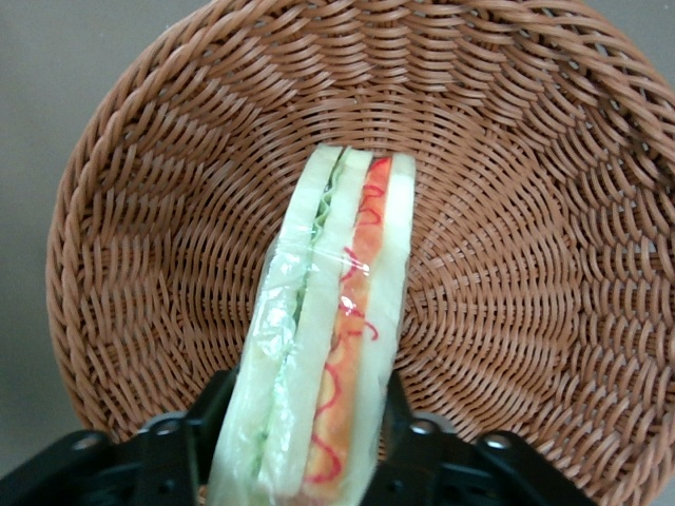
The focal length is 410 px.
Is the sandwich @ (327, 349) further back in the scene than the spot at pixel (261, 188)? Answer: no
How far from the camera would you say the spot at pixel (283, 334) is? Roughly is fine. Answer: 13 cm
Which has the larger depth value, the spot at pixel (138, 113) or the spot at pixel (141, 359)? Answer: the spot at pixel (141, 359)
